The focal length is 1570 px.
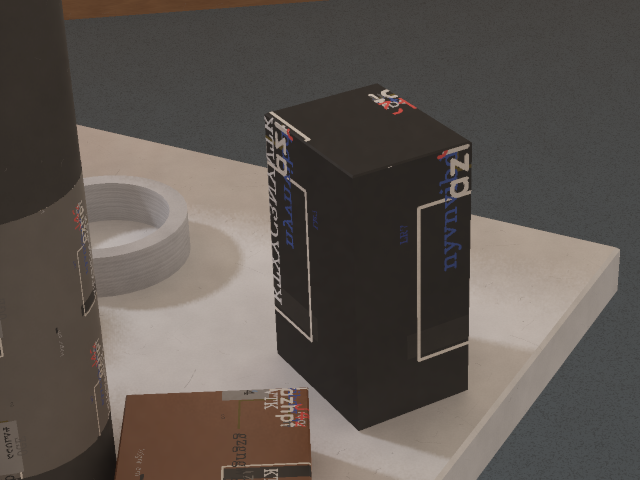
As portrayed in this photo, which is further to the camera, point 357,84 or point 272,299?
point 357,84

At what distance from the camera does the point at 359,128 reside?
693mm

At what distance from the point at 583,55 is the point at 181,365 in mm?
2707

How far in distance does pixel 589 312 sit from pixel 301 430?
0.763 feet

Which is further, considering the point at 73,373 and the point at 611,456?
the point at 611,456

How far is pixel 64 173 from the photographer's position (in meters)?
0.591

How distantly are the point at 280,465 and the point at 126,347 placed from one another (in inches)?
6.70

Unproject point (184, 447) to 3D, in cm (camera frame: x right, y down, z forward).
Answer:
(-5.6, 8.6, 65.3)

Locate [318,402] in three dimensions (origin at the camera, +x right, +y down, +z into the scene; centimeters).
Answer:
(-0.1, 7.7, 73.8)

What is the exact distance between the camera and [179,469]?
0.640 metres

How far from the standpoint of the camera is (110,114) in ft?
10.412

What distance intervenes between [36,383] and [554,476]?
5.169 feet

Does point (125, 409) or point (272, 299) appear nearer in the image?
point (125, 409)

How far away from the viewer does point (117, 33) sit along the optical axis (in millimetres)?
3558

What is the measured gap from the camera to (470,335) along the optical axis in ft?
2.573

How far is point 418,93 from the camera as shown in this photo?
3.215 meters

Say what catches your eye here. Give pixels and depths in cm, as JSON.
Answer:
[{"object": "box", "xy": [370, 251], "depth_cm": 67.4}]

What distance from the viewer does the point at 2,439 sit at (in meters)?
0.618
